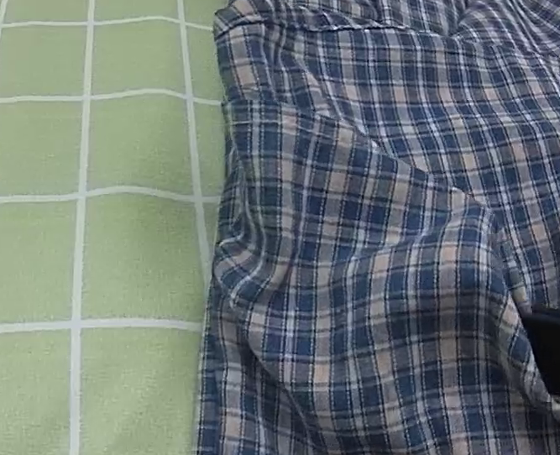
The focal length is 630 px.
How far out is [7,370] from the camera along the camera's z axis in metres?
0.153

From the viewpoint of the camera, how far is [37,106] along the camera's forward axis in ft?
0.690

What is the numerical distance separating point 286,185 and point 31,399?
0.087 metres

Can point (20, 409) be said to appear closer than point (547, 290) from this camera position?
Yes

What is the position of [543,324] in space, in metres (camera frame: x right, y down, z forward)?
(0.068, 0.021, 0.148)

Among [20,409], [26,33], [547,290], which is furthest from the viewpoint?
[26,33]

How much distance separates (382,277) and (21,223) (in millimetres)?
108

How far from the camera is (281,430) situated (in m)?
0.153

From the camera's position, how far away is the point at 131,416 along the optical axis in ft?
0.505

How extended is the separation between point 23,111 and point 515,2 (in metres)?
0.214

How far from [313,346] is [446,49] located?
0.393 feet

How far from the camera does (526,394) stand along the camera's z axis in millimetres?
150

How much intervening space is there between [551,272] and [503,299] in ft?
0.160

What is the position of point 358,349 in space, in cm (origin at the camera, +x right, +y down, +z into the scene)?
(2.0, 3.0, 15.5)

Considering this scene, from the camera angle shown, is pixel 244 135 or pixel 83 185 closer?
pixel 244 135

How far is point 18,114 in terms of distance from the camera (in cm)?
20.7

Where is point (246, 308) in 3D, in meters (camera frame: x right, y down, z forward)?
(-0.009, 0.021, 0.160)

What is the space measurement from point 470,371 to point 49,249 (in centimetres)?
12.4

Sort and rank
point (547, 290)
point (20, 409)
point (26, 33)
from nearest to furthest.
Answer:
1. point (20, 409)
2. point (547, 290)
3. point (26, 33)

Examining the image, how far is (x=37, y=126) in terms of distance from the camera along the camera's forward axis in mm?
205

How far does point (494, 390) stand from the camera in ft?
0.505

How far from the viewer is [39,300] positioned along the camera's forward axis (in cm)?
16.8

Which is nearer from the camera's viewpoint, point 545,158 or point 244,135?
point 244,135
